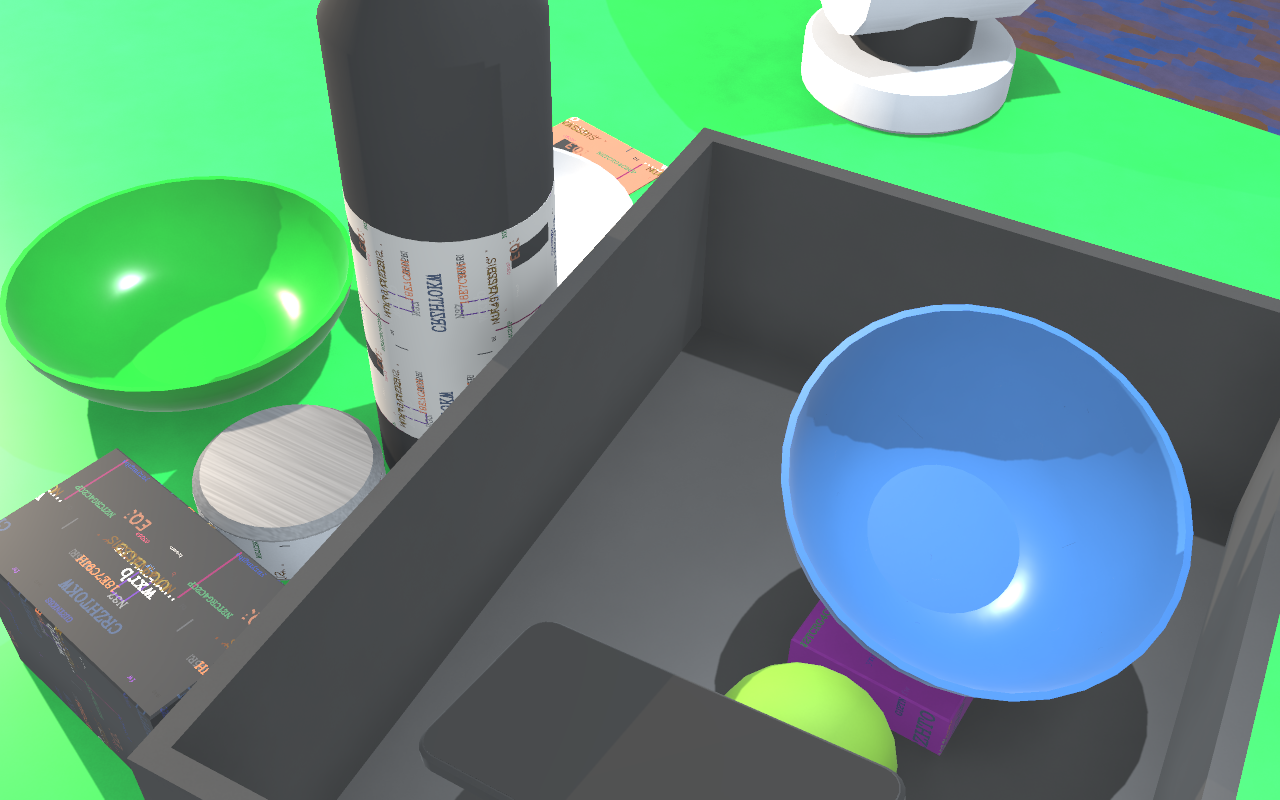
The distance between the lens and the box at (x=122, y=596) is 0.515 meters.
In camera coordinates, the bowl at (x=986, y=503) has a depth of 0.596 meters.
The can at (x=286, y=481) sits 0.617 meters from the camera.
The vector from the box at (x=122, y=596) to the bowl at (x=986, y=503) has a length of 0.352 meters.
